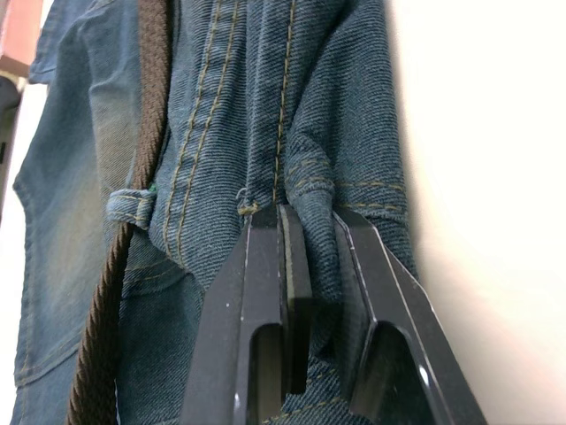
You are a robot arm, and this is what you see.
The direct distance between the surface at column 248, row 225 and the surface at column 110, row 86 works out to 6.5 in.
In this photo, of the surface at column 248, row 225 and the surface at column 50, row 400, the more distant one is the surface at column 50, row 400.
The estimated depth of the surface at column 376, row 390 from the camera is 2.4 in.
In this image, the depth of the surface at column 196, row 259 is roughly 4.0 in.
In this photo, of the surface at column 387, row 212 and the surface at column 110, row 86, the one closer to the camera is the surface at column 387, row 212.
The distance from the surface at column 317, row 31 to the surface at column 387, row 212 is 2.2 in.
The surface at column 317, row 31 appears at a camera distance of 3.9 in.
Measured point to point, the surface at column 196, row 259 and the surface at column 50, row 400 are 6.7 in apart.
